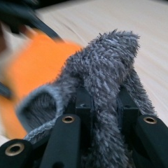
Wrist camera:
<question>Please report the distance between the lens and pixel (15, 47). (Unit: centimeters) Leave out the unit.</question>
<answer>35.6</answer>
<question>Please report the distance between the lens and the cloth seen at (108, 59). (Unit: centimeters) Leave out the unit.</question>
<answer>8.1</answer>
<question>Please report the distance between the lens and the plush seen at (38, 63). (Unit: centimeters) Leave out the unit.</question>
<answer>11.6</answer>
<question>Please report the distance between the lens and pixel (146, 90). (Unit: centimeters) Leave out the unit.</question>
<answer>23.0</answer>
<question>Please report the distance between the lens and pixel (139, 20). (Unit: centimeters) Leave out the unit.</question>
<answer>40.6</answer>
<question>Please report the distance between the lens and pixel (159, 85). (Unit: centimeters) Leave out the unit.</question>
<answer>23.5</answer>
